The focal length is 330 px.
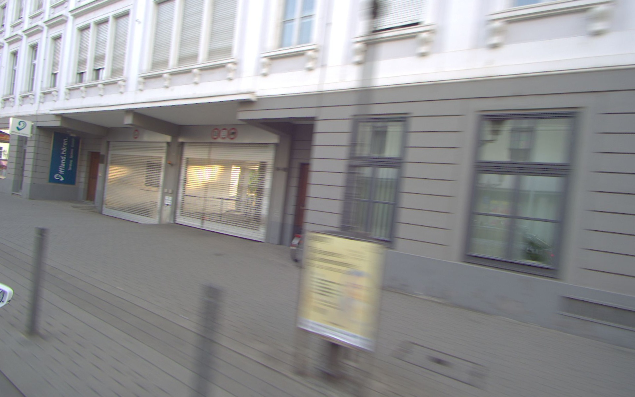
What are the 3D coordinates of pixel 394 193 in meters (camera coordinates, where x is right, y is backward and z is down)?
(1.60, -6.92, -0.28)

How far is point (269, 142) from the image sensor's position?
1036 centimetres

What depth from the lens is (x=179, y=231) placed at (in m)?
10.8

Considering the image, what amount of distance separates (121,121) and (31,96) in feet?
21.3

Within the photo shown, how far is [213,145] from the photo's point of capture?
38.6 feet

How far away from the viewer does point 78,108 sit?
517 inches

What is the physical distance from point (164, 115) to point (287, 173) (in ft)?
15.9

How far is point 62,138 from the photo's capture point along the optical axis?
16096 millimetres

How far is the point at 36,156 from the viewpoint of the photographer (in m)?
15.3

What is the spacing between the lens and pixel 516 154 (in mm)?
5331

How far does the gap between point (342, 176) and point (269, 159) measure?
4156mm

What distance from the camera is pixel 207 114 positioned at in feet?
33.2

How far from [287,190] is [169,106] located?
426 cm

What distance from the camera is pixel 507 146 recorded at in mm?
5939

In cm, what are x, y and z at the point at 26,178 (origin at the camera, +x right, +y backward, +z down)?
(-1386, -1547, -134)

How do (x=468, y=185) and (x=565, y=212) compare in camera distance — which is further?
(x=468, y=185)

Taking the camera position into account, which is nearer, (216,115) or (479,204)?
(479,204)

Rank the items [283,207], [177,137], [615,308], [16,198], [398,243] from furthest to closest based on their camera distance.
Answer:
[16,198] → [177,137] → [283,207] → [398,243] → [615,308]

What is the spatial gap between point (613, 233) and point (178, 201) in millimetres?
12453

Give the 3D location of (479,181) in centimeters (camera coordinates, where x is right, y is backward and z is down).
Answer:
(273, -557, -43)

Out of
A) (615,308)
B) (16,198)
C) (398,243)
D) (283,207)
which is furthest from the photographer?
(16,198)

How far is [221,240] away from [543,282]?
817cm

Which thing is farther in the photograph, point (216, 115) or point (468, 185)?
point (216, 115)
